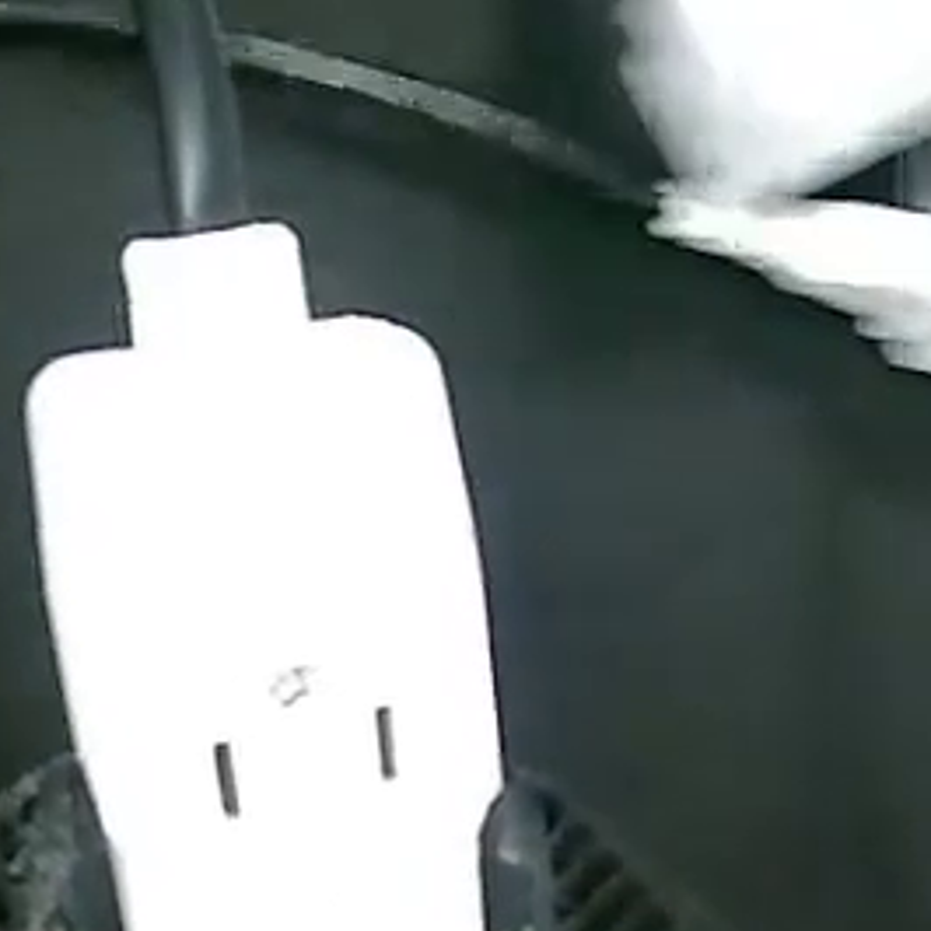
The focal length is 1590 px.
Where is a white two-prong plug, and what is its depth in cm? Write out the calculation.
Pixel: (264, 579)
Endpoints: (61, 660), (481, 581)
Apparent span = √((481 - 61)² + (660 - 581)²) = 427 px
Actual span ≈ 3.3 cm
Depth = focal length · actual span / apparent span = 1590 · 3.3 / 427 = 12.3 cm
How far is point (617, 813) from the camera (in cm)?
23.0
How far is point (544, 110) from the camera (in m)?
0.209
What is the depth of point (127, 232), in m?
0.200
